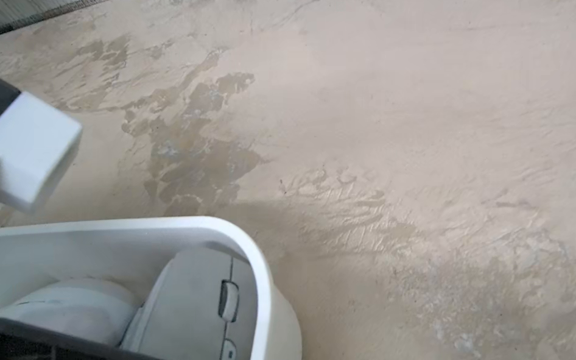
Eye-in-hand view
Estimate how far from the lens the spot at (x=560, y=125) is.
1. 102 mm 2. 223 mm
2. 223 mm
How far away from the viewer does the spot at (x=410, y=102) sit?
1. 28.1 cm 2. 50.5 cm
1. 28.1 cm
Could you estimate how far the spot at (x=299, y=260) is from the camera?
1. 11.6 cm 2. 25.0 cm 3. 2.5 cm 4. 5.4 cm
2. 25.0 cm
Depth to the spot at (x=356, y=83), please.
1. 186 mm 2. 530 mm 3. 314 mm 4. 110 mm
3. 314 mm
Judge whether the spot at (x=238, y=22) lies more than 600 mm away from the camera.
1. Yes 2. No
2. No
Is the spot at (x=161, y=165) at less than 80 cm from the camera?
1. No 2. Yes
2. Yes
